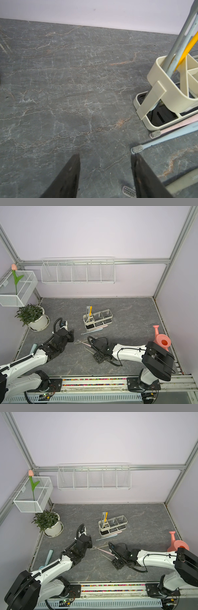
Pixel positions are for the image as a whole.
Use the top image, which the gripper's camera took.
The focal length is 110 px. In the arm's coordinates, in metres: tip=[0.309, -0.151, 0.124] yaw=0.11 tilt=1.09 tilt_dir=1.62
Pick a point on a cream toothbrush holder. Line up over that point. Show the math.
Cream toothbrush holder: at (172, 96)
Where the gripper would land: (96, 171)
Gap right in the picture ≈ 0.096 m
Gap up in the picture ≈ 0.077 m
Picture right, in the arm's axes = (cos(yaw), sin(yaw)) = (cos(0.11), sin(0.11)) = (0.994, 0.110)
Picture up, in the arm's axes = (-sin(yaw), cos(yaw)) = (-0.110, 0.994)
Move = gap right × picture right + gap up × picture up = 0.096 × (0.994, 0.110) + 0.077 × (-0.110, 0.994) = (0.087, 0.087) m
New position = tip + move = (0.309, -0.151) + (0.087, 0.087) = (0.396, -0.064) m
Length of the move = √(0.087² + 0.087²) = 0.123 m
Lined up already (within 0.02 m)? 0.123 ≥ 0.02, so no
